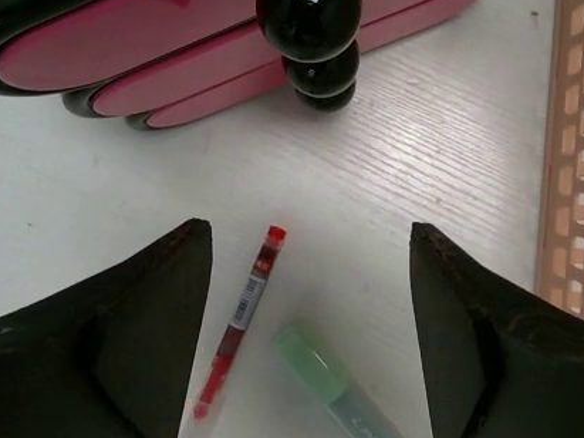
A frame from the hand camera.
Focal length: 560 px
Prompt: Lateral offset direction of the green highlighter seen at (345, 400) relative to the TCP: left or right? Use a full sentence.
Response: For alignment with the green highlighter seen at (345, 400), the direction of travel is right.

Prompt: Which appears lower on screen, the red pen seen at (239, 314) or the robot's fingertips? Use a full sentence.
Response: The red pen seen at (239, 314) is lower in the photo.

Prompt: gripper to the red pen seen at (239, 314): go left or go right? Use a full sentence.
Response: Horizontally, the red pen seen at (239, 314) is offset from the gripper to the left.

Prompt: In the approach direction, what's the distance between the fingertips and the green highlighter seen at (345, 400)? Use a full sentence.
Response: The forward distance from the fingertips along the gripper's pointing direction to the green highlighter seen at (345, 400) is 10 mm.

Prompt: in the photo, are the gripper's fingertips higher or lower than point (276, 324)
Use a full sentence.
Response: In the photo, the gripper's fingertips appear higher than point (276, 324).

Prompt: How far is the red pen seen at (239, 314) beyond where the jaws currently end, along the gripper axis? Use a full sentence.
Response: Depth-wise, along the approach, the red pen seen at (239, 314) lies in front of the fingers by 49 mm.

